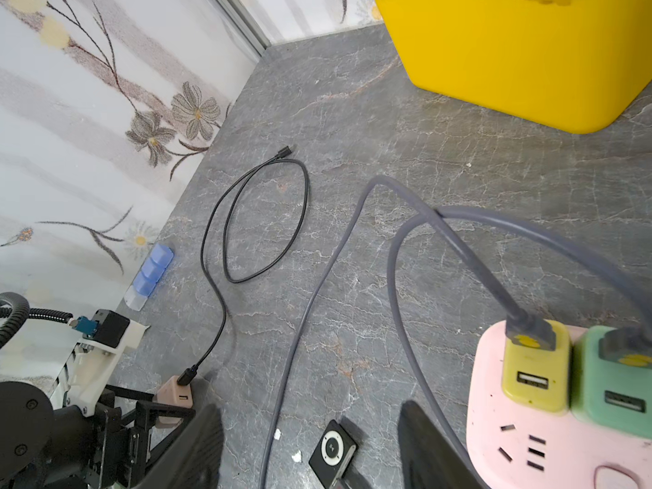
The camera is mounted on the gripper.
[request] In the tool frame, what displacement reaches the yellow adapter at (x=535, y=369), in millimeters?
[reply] Measured from the fingertips in gripper coordinates, the yellow adapter at (x=535, y=369) lies 110 millimeters to the right, 27 millimeters down and 46 millimeters forward.
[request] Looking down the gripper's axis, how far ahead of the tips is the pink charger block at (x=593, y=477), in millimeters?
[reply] About 28 millimeters along the axis.
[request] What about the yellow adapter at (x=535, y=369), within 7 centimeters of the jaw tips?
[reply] nope
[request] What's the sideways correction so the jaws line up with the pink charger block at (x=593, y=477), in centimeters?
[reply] For the pink charger block at (x=593, y=477): 14.4 centimeters to the right.
